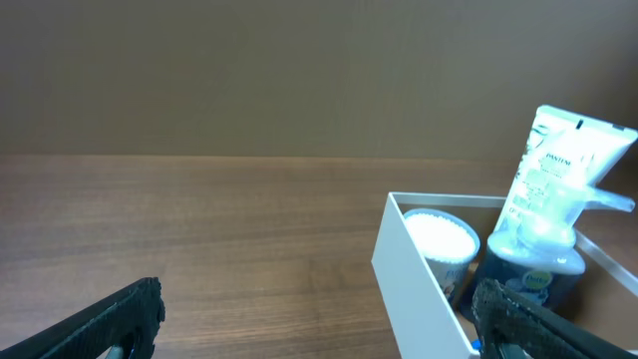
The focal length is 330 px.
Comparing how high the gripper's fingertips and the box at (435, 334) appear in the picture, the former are higher.
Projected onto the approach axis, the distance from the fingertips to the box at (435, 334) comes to 0.094 meters.
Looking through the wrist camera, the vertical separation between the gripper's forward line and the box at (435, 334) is 0.136 meters down.
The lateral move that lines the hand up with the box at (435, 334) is 0.086 meters to the right.
